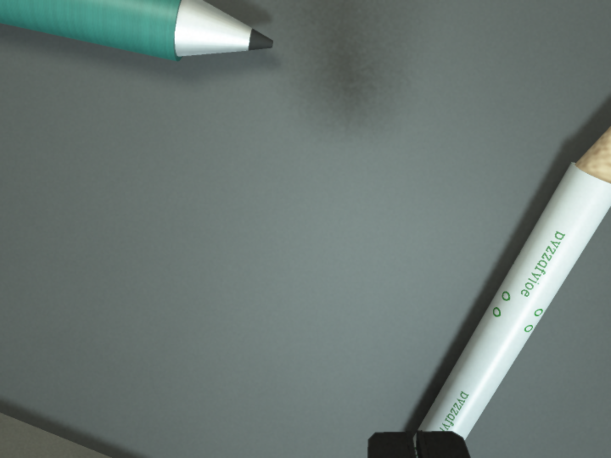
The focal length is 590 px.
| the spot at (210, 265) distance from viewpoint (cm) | 16.8 |
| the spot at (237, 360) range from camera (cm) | 18.0 |
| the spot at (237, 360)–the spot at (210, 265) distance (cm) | 3.3 |
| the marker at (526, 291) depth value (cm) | 15.3 |
